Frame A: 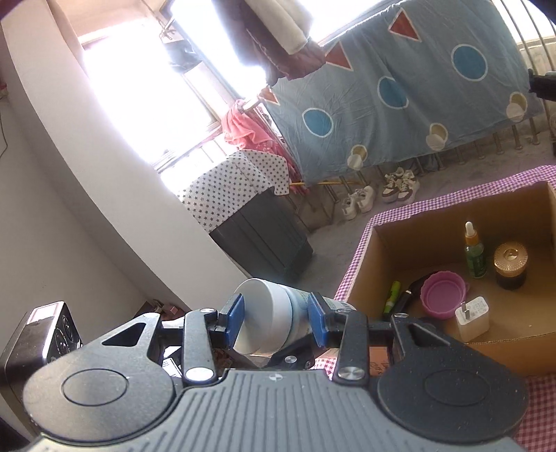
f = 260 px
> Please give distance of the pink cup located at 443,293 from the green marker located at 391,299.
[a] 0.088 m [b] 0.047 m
a
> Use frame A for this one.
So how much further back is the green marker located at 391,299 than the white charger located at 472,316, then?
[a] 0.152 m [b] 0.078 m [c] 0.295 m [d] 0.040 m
a
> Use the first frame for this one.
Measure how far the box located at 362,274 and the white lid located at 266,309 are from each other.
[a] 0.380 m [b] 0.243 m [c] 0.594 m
b
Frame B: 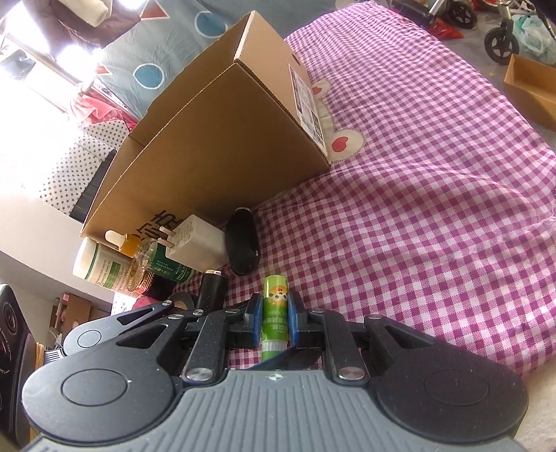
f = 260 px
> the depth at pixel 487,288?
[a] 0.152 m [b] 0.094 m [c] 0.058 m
b
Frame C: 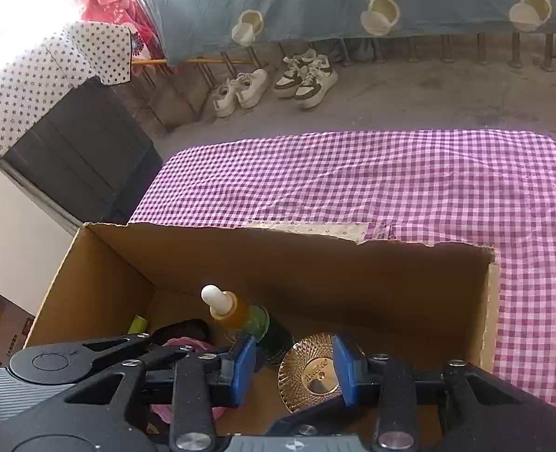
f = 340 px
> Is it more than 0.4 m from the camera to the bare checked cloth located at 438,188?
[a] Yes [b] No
b
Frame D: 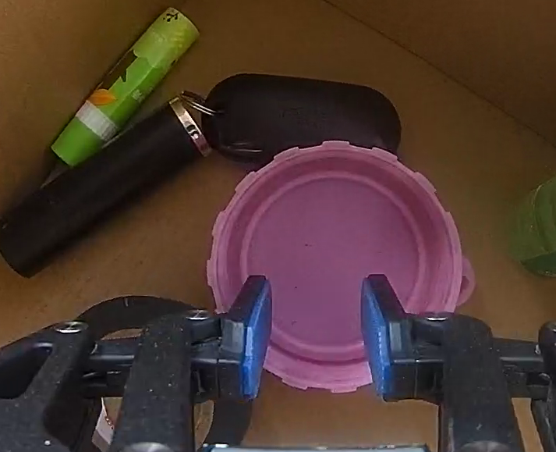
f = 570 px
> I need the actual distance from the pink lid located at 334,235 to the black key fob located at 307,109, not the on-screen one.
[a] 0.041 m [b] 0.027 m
a
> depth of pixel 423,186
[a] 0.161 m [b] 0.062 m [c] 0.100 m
a
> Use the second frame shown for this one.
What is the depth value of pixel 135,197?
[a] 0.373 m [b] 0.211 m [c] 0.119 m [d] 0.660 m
b
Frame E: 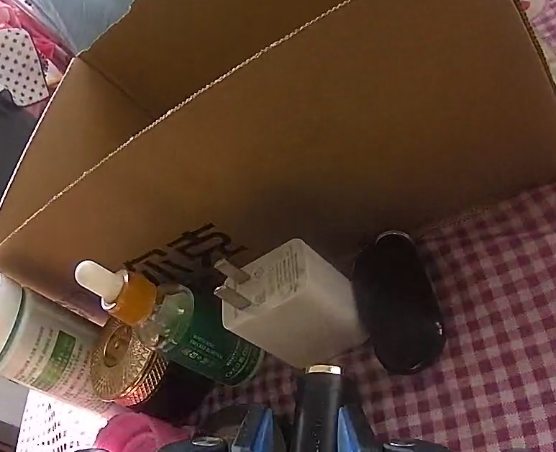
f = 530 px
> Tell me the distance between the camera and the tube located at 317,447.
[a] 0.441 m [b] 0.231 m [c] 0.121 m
c
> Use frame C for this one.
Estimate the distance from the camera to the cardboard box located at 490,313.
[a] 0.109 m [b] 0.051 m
a
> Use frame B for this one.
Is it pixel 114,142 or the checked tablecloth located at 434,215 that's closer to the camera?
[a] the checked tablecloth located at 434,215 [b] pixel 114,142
a
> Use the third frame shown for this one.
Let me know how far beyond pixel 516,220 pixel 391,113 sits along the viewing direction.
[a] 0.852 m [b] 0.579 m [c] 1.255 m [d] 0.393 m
a
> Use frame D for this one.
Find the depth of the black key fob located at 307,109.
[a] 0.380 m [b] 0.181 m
b
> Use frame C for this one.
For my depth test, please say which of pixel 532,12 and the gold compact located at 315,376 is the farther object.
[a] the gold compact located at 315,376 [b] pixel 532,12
b
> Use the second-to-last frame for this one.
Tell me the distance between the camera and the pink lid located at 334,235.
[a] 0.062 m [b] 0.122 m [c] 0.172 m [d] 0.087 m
c
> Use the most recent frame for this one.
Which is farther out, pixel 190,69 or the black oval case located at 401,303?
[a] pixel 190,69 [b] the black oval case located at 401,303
a
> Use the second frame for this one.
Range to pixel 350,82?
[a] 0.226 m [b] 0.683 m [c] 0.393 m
a
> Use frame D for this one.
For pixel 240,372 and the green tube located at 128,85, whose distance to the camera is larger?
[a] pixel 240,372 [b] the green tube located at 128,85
b
